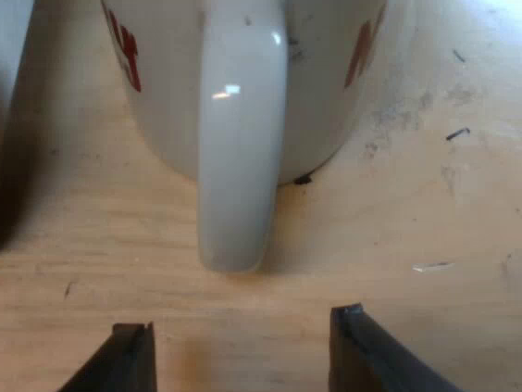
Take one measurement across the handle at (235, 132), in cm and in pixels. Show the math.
Real span: about 1.7 cm
Opposite edges: (199, 132), (282, 134)
Span in the image = sqrt((282 - 199)^2 + (134 - 132)^2) = 83 px
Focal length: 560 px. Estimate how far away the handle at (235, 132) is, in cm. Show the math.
Depth = focal length * real span / span in the image = 560 * 1.7 / 83 = 11.5 cm
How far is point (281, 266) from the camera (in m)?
0.18
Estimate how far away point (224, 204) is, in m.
0.12
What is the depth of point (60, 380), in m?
0.17
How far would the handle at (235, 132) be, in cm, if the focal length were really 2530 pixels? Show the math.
Depth = focal length * real span / span in the image = 2530 * 1.7 / 83 = 51.8 cm
